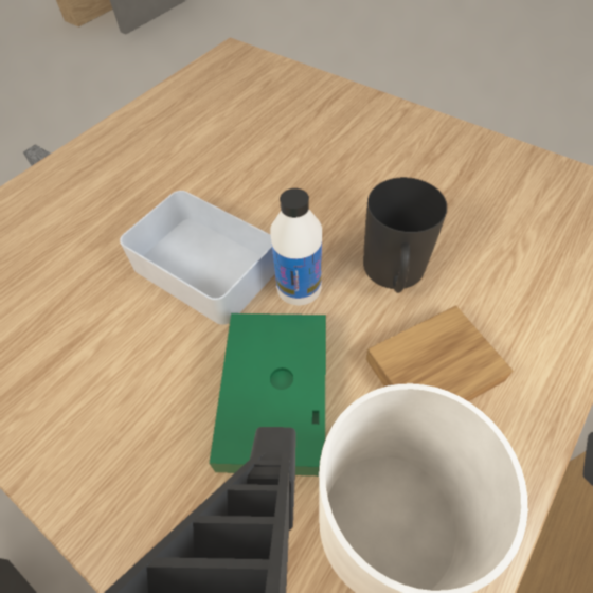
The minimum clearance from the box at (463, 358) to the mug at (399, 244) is 4.1 centimeters.
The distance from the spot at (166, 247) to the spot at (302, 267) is 22.4 centimeters.
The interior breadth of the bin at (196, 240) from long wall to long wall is 11.1 centimeters.
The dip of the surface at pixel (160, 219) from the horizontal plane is 90 deg.
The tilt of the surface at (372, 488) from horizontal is 0 deg.
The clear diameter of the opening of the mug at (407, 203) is 8.6 centimeters.
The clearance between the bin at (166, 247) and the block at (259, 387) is 1.0 centimeters.
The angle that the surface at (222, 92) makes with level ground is 0 deg.
